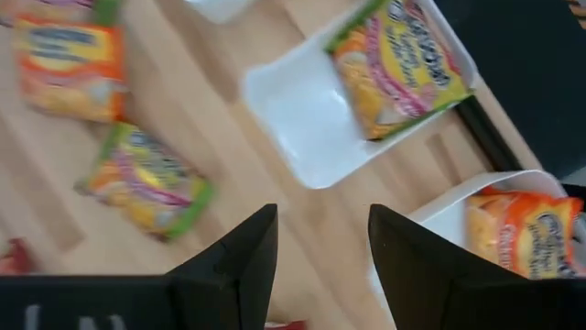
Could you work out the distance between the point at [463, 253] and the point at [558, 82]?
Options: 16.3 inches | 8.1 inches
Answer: 16.3 inches
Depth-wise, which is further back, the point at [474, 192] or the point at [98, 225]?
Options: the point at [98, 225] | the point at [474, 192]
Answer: the point at [98, 225]
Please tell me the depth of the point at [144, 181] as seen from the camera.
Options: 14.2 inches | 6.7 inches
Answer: 14.2 inches
